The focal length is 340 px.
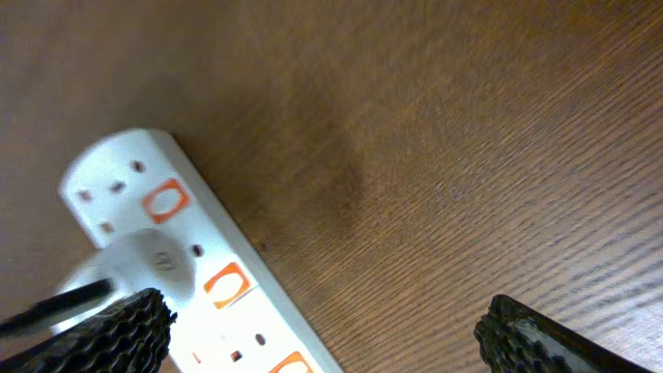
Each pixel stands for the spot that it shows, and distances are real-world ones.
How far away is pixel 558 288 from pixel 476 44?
0.381 feet

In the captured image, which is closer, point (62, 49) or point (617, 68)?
point (617, 68)

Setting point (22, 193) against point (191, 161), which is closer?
point (191, 161)

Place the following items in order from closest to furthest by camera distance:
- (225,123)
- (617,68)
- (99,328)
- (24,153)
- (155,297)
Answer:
(99,328), (155,297), (617,68), (225,123), (24,153)

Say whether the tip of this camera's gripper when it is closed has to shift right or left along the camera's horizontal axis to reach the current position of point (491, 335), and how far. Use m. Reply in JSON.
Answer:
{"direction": "right", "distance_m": 0.045}

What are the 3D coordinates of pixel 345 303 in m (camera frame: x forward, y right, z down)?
(0.176, 0.009, 0.062)

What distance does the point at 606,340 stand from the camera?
0.146 m

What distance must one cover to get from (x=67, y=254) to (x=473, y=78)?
0.885 ft

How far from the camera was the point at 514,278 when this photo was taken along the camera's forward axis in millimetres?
154

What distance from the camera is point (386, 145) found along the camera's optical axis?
0.165 metres

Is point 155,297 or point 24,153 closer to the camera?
point 155,297

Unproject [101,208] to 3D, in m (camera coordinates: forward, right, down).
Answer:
(0.182, -0.124, 0.013)

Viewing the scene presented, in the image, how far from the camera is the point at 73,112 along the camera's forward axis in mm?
214

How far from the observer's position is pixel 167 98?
19.5 cm

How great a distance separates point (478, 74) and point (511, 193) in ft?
0.184

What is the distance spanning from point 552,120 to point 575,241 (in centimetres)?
5.4

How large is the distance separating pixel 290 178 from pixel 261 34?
78 millimetres

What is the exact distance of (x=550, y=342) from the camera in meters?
0.068

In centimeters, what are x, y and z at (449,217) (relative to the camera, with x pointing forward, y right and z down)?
(15.9, 5.7, 1.5)

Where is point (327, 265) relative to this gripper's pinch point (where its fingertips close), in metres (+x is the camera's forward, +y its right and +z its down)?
(0.082, 0.000, 0.007)

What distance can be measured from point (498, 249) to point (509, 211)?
18mm

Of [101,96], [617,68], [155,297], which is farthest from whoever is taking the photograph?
[101,96]

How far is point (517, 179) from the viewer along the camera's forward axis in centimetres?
15.1

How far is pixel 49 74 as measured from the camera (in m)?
0.216

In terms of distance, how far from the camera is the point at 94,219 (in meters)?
0.183

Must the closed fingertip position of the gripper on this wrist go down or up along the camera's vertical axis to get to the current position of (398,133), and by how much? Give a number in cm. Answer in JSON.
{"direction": "up", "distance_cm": 6.0}

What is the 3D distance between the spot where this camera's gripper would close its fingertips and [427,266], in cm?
8.4
